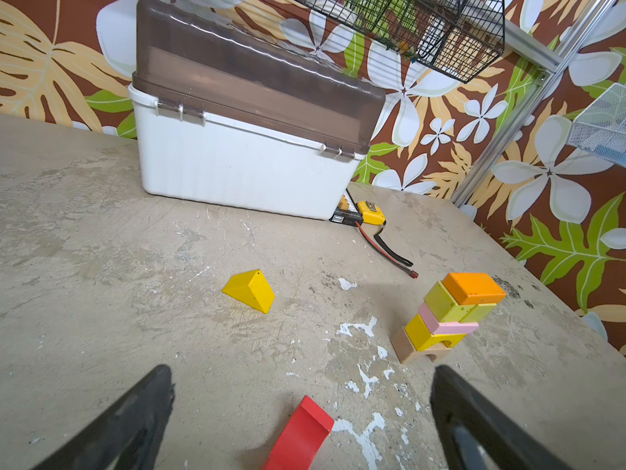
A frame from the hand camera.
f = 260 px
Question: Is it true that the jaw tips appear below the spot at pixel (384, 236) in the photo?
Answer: yes

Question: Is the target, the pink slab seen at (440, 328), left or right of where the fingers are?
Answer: right

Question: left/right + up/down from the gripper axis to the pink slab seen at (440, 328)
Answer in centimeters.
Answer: right: 14.8, down: 12.0

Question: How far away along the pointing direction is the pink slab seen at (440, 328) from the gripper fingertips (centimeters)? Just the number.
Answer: 14.0

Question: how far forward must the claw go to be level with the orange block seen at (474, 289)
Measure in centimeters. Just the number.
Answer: 14.2

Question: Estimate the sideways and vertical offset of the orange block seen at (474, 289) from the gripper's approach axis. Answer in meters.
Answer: right: 0.171, down: 0.074

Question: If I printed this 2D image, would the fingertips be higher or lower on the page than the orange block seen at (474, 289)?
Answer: lower

